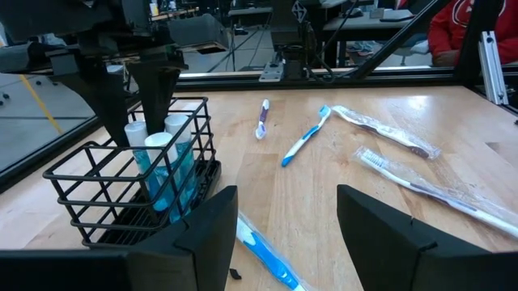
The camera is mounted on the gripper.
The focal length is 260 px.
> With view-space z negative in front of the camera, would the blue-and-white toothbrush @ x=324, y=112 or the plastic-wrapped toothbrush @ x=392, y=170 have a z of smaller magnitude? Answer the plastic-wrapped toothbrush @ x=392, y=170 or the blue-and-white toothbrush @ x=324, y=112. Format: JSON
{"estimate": "the plastic-wrapped toothbrush"}
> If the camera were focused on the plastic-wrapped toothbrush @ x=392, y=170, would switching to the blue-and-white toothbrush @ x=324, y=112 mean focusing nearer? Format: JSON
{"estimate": "no"}
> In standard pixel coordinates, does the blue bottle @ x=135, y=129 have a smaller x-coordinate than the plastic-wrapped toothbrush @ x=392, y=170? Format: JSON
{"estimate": "yes"}
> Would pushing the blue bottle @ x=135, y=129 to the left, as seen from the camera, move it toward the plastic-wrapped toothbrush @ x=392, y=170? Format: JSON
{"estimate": "no"}
